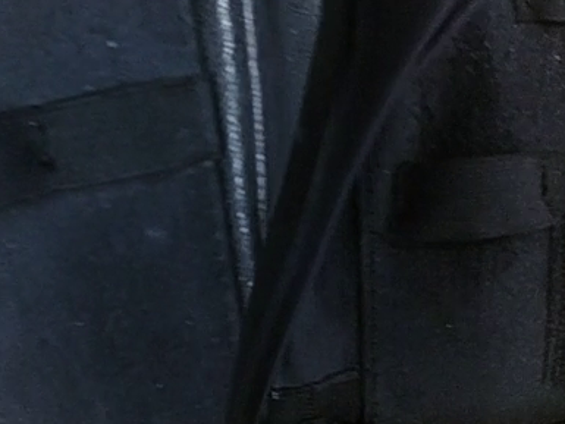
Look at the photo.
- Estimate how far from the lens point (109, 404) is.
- 11.4 cm
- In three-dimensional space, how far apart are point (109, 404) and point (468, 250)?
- 9.7 cm
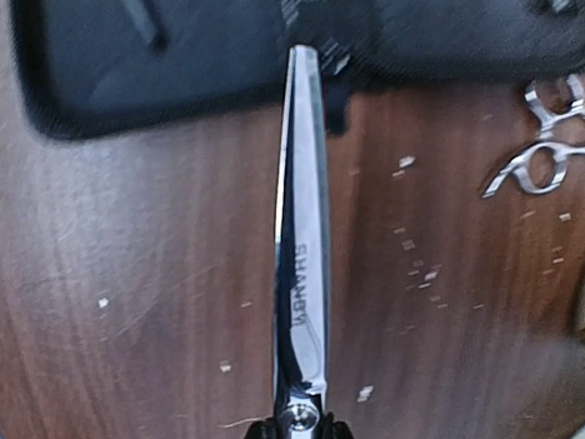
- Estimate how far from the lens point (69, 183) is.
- 13.7 cm
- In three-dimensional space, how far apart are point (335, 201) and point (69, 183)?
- 9.7 cm
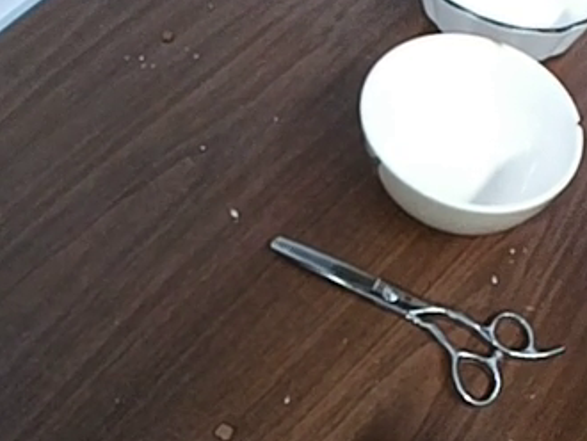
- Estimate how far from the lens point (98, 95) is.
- 40.3 cm
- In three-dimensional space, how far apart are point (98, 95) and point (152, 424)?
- 23.5 cm
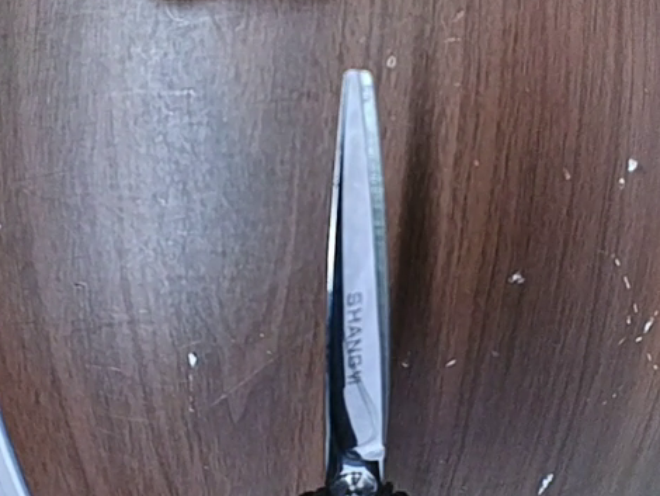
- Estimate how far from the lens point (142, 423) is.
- 12.5 cm
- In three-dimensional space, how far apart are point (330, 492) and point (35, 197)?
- 10.0 cm
